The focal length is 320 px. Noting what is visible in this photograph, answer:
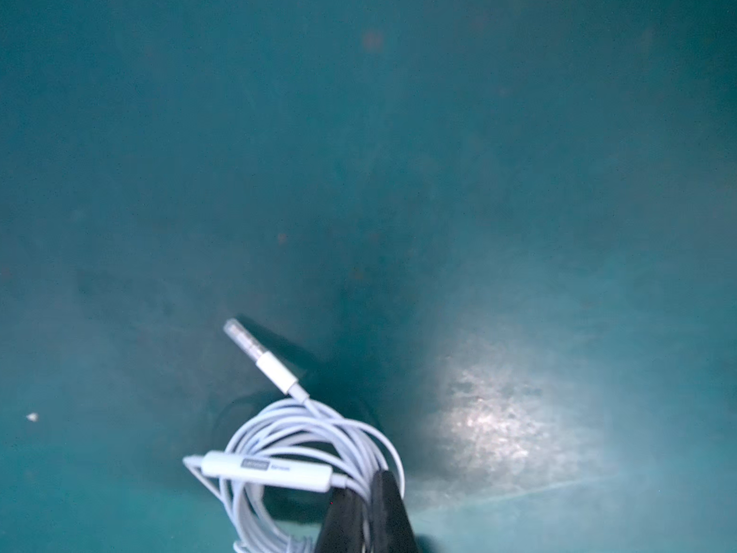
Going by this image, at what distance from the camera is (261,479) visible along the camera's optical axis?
3.50 inches

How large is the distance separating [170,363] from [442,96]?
0.112 metres

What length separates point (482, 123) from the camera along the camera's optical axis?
0.089m

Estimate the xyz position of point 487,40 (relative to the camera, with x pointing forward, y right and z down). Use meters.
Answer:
(0.087, 0.032, -0.059)

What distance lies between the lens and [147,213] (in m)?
0.096

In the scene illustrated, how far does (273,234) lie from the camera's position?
0.095m

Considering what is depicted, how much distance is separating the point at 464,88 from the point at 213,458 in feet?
0.404

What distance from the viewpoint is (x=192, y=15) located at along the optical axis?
0.290 ft

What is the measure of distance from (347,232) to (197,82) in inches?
2.22

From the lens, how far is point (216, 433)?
10.4 centimetres

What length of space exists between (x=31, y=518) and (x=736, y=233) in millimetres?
247

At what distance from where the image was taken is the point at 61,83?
3.61 inches

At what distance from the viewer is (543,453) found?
10.1cm

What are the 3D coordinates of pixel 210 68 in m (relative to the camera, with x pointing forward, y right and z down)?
(0.090, -0.044, -0.053)

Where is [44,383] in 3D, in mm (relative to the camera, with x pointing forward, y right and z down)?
(104, -106, 33)

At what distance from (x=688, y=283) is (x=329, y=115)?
4.57 inches

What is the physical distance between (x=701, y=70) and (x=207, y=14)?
0.134 meters

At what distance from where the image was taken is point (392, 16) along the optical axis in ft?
0.285
